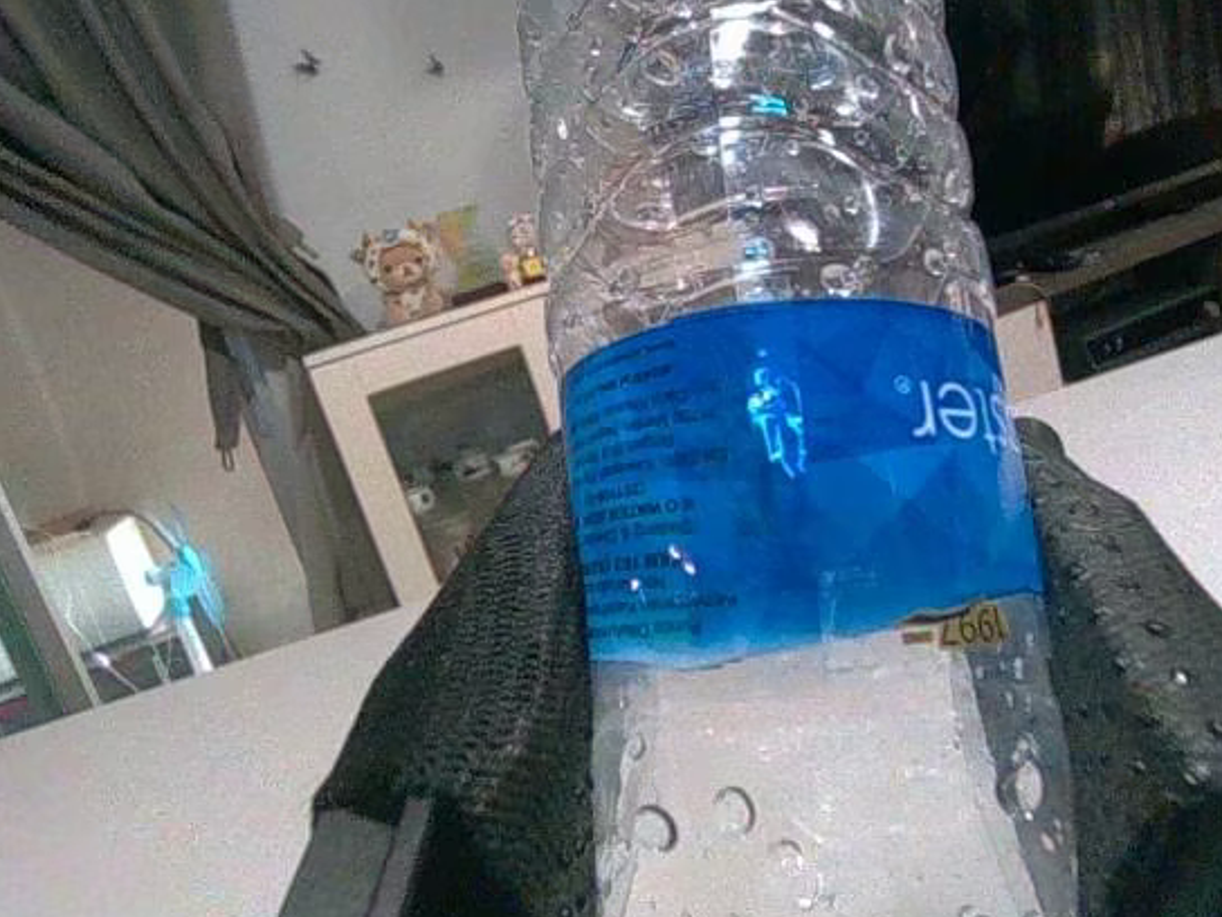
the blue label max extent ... 3.8cm
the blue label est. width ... 2.6cm
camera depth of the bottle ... 6.8cm
